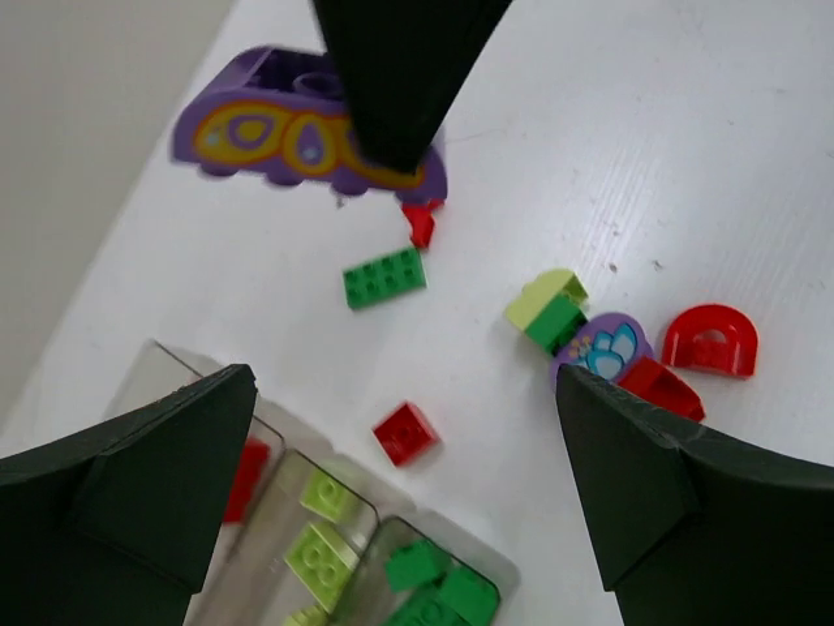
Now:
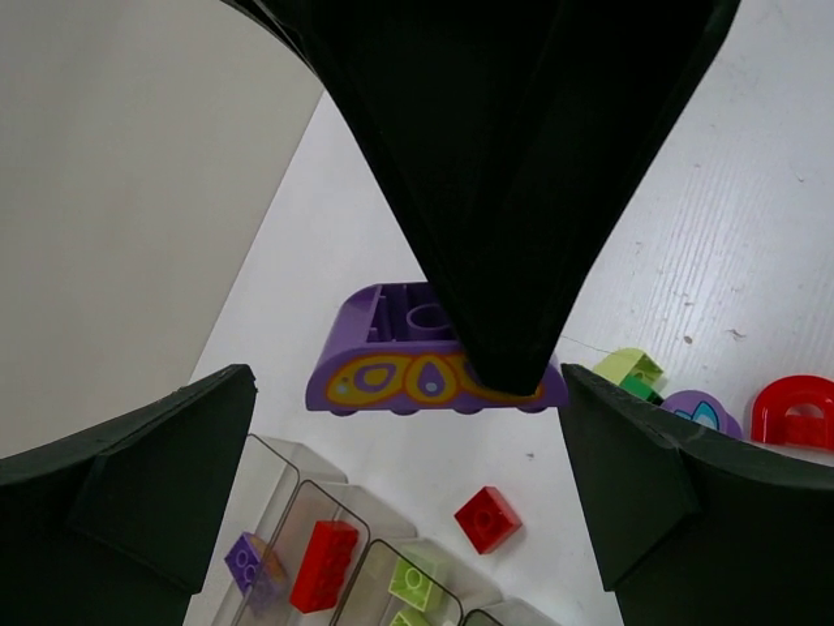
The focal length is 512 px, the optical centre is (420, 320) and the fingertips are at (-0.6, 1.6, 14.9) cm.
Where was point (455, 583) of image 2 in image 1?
[370, 494]
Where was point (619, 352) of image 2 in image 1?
[549, 274]
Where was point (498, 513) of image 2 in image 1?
[417, 428]
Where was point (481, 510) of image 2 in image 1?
[400, 425]
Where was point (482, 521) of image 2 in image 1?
[401, 435]
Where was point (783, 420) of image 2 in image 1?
[692, 344]
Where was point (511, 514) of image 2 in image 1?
[430, 429]
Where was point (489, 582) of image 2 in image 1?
[402, 495]
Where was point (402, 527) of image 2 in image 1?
[316, 441]
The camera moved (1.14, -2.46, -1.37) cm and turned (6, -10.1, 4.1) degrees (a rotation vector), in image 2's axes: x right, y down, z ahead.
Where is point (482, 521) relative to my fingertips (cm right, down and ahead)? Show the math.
Same point in image 1: (401, 435)
Lens distortion: small
With the camera's turn undone = (401, 435) rotated by (-6, 10.1, -4.1) degrees = (503, 492)
Shift in y = 492 - 521 = -29 px
Pixels from centre = 492 - 320 = 172 px
Depth = (focal length * move down - pixels from centre * move ahead) / shift = (512 * (-2.46) - 172 * (-1.37)) / (-29) = (-1259.52 - (-235.64)) / (-29) = -1023.88 / (-29) = 35.3 cm
Right of the camera = (x - centre x) * depth / focal length = (482 - 420) * 35.3 / 512 = 4.3 cm
Down from the camera = (y - centre y) * depth / focal length = (521 - 320) * 35.3 / 512 = 13.9 cm
Offset = (right, down, depth) - fingertips = (4.3, 13.9, 35.3) - (-0.6, 1.6, 14.9) = (4.9, 12.3, 20.4) cm
Between the fingers? no
